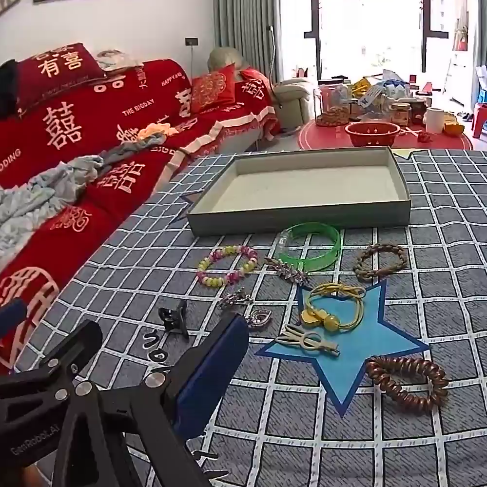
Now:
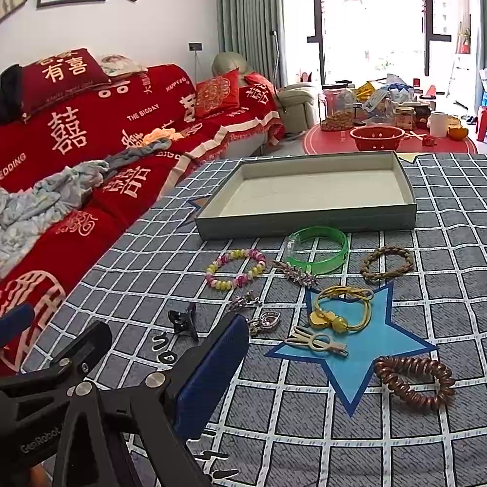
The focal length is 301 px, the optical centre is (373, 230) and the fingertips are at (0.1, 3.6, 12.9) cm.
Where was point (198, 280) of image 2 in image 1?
[189, 277]
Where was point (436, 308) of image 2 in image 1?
[429, 307]
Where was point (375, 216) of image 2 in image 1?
[368, 212]
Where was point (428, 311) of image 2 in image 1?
[422, 309]
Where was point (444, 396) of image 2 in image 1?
[437, 397]
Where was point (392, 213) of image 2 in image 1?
[386, 210]
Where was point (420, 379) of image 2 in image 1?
[413, 379]
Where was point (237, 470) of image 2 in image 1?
[227, 471]
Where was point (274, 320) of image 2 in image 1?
[265, 317]
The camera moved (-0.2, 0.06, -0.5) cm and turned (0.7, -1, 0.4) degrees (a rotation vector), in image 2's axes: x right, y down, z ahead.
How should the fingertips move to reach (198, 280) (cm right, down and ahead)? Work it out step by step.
In image 1: (189, 277)
Lens distortion: too large to triangulate
Depth by eye ≈ 29.5 cm
Right of the camera ≈ -19.8 cm
Down from the camera ≈ 5.7 cm
Offset = (right, down, depth) − fingertips = (-19.8, 5.7, 29.5) − (0.1, 3.6, 12.9) = (-19.9, 2.1, 16.6) cm
Between the fingers? no
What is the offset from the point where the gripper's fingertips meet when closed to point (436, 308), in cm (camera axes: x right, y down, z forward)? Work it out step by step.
In image 1: (429, 307)
Lens distortion: small
Corrected for the turn = (429, 307) rotated by (-0.7, 1, -0.4) degrees = (435, 311)
Disparity in y = 311 − 308 = 3 px, too small to triangulate
Depth by eye ≈ 26.3 cm
Right of the camera ≈ 5.7 cm
Down from the camera ≈ 7.1 cm
Offset = (right, down, depth) − fingertips = (5.7, 7.1, 26.3) − (0.1, 3.6, 12.9) = (5.6, 3.5, 13.4) cm
Between the fingers? no
